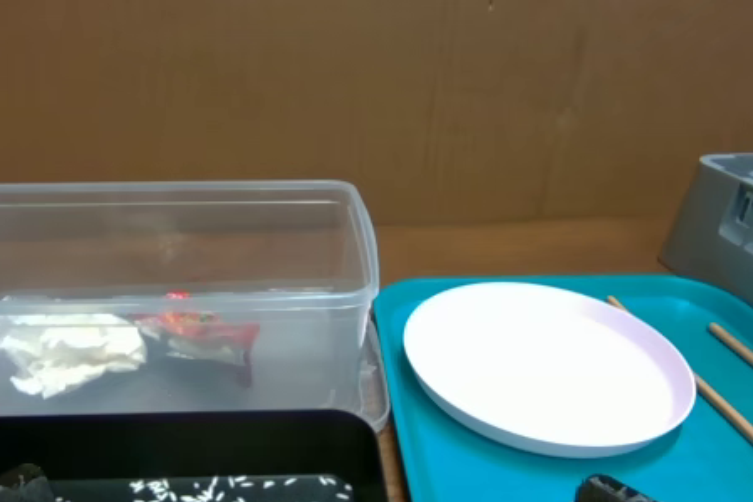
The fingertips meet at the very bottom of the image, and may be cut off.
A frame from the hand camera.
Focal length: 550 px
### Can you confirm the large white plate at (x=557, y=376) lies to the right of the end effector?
yes

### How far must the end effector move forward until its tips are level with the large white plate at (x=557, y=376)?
~24.3 cm

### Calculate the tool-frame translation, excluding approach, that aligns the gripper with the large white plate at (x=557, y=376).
16.7 cm to the right, then 13.8 cm down

